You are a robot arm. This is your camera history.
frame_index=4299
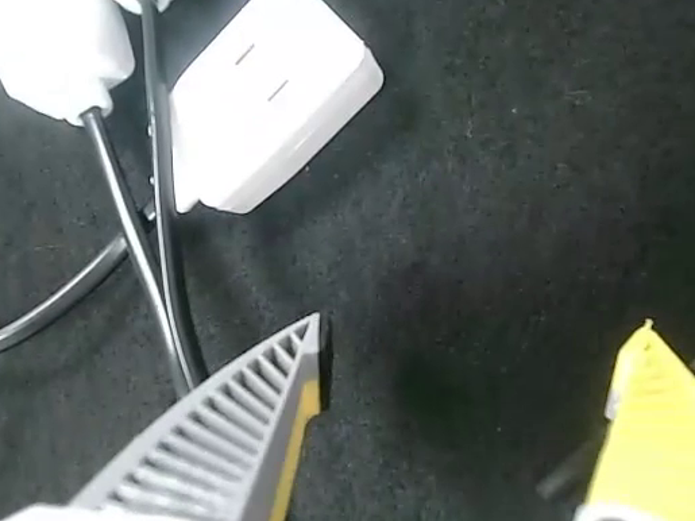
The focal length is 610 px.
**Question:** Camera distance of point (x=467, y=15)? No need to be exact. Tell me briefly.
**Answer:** About 14 cm.

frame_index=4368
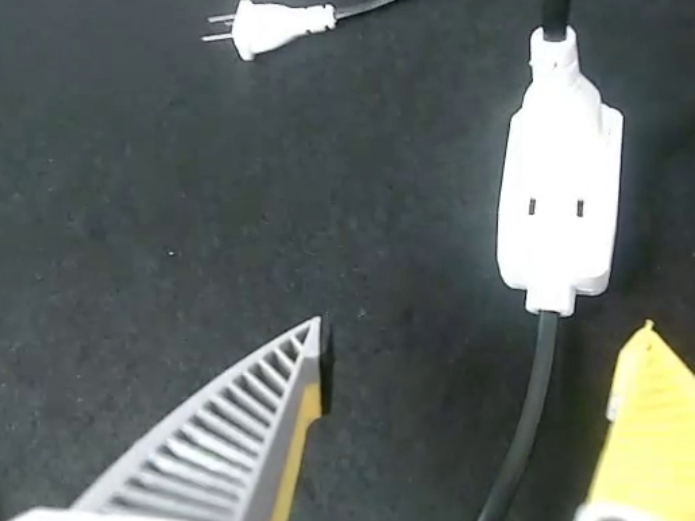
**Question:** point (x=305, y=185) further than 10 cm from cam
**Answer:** Yes.

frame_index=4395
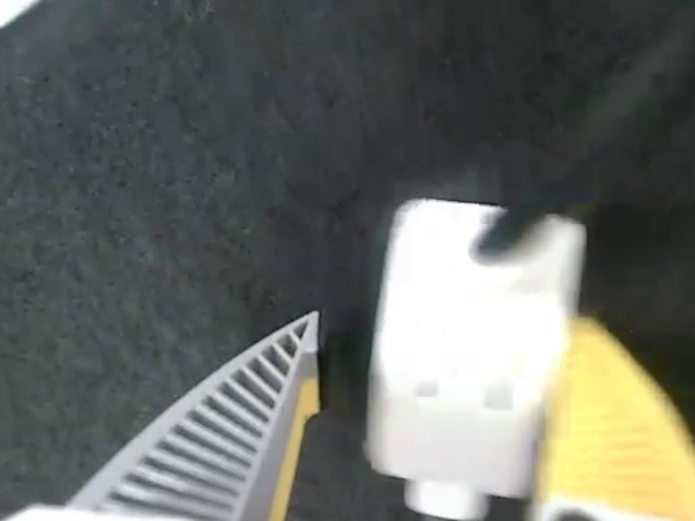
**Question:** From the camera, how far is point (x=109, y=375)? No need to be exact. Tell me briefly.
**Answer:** Looks like 14 cm.

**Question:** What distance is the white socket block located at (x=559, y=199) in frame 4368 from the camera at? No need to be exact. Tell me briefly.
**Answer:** It's about 15 cm away.

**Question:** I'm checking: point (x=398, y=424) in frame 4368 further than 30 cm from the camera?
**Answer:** No.

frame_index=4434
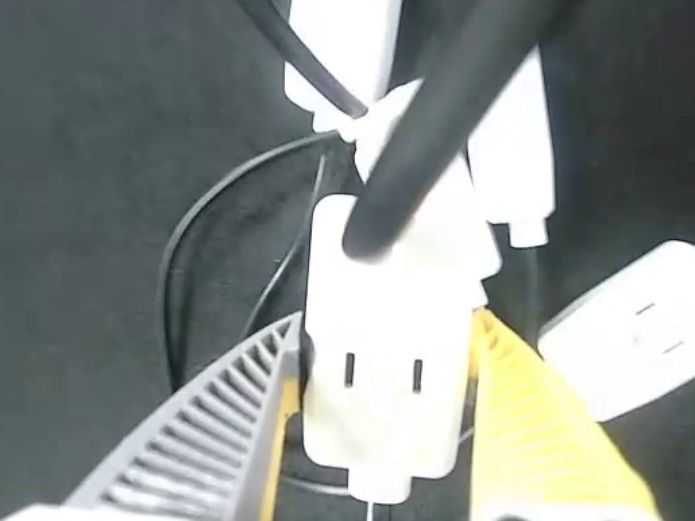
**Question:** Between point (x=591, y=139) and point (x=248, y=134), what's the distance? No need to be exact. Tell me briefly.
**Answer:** Straight line: 11 cm.

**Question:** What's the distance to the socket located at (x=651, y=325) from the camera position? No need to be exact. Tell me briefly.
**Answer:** Close to 16 cm.

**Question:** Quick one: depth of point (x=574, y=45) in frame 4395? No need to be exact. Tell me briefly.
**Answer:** Roughly 12 cm from the viewpoint.

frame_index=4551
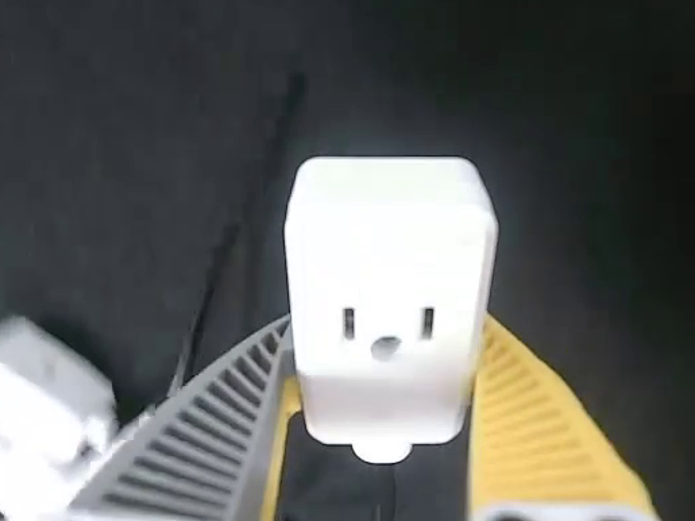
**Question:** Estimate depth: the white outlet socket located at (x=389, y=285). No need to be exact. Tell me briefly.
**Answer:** Its depth is about 10 cm.

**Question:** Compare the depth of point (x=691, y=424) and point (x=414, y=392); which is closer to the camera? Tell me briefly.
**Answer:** Point (x=414, y=392), by the look of it.

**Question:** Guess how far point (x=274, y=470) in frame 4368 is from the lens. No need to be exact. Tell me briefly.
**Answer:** Estimated at 9 cm.

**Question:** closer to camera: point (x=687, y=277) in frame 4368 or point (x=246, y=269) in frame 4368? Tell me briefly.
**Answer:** Point (x=687, y=277) in frame 4368 is nearer the lens.

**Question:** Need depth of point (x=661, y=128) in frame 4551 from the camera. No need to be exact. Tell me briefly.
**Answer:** It's 18 cm away.

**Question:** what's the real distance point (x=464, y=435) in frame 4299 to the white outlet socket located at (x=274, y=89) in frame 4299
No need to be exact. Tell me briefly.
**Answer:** 9 cm

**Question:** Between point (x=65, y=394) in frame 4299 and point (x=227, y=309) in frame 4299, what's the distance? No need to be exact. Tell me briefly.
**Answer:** Best guess: 5 cm.

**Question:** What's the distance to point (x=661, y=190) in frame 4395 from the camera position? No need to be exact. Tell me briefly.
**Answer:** Close to 12 cm.

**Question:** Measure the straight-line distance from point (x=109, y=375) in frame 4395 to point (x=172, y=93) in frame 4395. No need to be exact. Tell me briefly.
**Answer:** Estimated: 6 cm.

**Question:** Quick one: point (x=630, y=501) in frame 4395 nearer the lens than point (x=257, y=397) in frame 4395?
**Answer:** Yes.

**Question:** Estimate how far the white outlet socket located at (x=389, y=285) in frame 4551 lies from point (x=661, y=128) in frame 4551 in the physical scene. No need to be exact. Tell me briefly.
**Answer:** It comes to 13 cm.

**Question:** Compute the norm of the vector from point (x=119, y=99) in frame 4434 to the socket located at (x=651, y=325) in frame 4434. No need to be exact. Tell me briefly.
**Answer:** Somewhere around 18 cm.

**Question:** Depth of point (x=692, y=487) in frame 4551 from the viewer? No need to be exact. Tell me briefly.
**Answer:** Depth: 20 cm.

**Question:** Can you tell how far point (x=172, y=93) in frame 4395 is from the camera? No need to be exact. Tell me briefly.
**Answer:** The camera is 14 cm from point (x=172, y=93) in frame 4395.

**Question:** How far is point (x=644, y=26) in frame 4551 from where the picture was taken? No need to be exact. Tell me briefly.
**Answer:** That's 18 cm.

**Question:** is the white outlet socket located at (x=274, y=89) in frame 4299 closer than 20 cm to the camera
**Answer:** Yes.

